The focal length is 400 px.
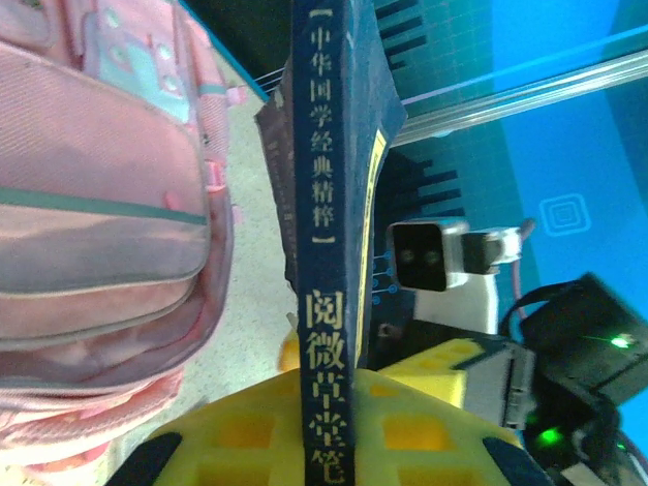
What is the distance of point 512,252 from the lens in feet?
0.742

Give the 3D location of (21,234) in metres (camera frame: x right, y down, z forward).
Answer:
(-0.167, -0.005, 0.219)

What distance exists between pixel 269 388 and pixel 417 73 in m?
0.787

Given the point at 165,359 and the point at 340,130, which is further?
the point at 165,359

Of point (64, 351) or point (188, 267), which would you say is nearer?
point (64, 351)

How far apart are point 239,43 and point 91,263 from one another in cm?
52.5

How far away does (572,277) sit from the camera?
727mm

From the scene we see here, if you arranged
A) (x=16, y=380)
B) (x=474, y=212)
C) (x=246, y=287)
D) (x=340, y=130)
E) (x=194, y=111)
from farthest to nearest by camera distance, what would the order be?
1. (x=474, y=212)
2. (x=246, y=287)
3. (x=194, y=111)
4. (x=16, y=380)
5. (x=340, y=130)

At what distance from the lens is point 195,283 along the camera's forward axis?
1.204 feet

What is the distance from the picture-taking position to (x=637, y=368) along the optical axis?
9.34 inches

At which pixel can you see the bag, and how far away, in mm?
[98,203], 267 mm

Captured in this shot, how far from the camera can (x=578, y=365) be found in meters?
0.241

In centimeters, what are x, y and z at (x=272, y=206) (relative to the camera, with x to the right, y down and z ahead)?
(-8.7, -6.2, 68.1)

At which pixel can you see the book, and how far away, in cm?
[331,203], 5.9 cm

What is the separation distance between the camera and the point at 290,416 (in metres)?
0.069

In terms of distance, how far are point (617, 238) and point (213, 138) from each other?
2.326 ft

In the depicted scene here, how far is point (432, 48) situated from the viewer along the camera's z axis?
0.701 metres

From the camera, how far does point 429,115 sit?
34.46 inches

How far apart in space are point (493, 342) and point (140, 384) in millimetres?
222
